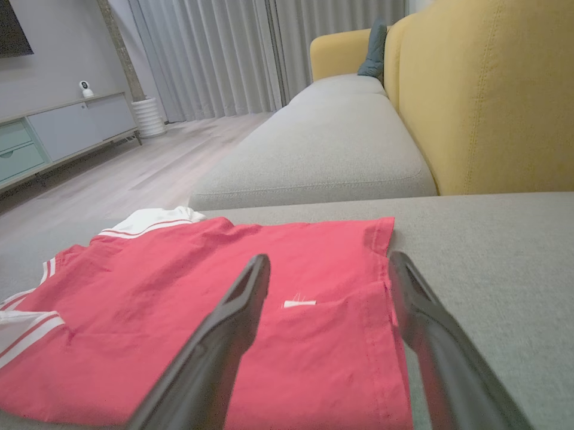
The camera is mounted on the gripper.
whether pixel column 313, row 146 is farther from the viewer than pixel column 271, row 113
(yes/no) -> no
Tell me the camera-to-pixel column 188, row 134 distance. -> approx. 3.240 metres
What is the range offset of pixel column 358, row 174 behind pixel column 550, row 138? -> approx. 0.189 metres
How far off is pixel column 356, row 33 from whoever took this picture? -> approx. 2.497 metres
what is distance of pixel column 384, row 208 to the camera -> approx. 0.392 metres
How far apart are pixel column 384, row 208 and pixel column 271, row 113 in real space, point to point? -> approx. 3.533 metres
